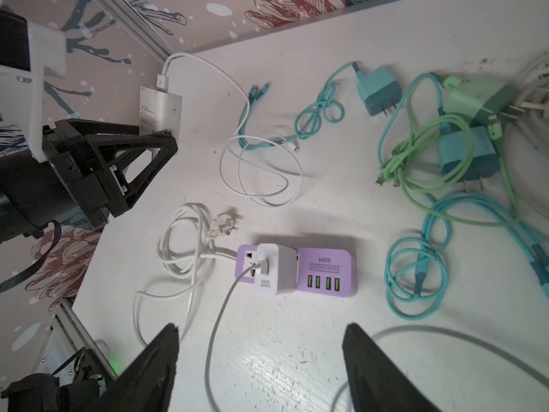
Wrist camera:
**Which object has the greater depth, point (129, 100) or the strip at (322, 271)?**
Probably point (129, 100).

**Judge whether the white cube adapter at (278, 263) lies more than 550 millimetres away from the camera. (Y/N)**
N.

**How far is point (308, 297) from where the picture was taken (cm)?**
About 30.4 centimetres.

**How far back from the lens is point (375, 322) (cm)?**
It's 26.3 centimetres away.

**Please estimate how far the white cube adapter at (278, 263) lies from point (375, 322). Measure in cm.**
The distance is about 12.6 centimetres.

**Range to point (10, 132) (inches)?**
18.7 inches or so.

